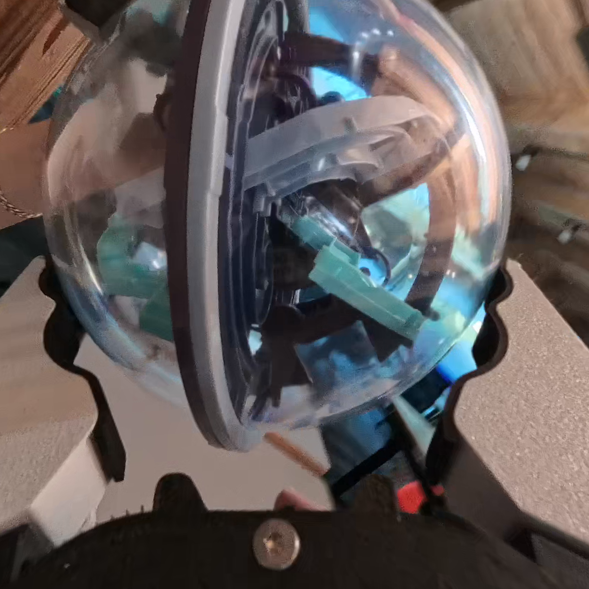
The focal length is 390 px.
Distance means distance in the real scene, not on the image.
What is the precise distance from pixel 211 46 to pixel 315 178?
3.3cm

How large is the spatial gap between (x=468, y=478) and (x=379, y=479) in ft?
0.059

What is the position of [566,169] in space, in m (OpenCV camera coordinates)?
(2.972, -1.397, 4.362)

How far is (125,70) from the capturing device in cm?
8.6

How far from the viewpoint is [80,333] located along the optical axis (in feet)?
2.286

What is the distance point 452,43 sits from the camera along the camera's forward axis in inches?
3.77

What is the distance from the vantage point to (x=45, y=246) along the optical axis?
2036mm

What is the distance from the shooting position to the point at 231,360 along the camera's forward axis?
0.086 meters

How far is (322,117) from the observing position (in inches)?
3.25

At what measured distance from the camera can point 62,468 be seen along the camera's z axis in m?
0.061

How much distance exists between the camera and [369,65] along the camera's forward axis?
8.8cm

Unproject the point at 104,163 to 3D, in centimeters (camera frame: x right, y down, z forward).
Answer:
(-4.4, -3.0, 8.6)

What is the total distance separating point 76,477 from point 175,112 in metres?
0.064

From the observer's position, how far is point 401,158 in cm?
9.1

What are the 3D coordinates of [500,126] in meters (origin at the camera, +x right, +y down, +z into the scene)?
(0.053, -0.044, 0.102)

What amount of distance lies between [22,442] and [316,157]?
7.7 cm

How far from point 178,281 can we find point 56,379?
0.103 feet
